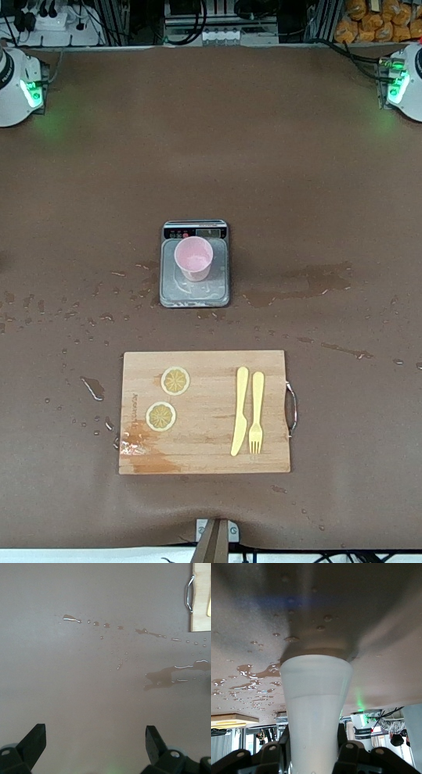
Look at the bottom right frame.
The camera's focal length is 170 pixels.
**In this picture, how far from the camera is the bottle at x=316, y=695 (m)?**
0.133 m

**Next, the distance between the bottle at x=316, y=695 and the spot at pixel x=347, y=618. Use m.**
0.063 m

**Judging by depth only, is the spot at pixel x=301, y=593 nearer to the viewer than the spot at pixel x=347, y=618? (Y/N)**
Y

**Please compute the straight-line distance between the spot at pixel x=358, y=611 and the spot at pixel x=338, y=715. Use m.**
0.086 m

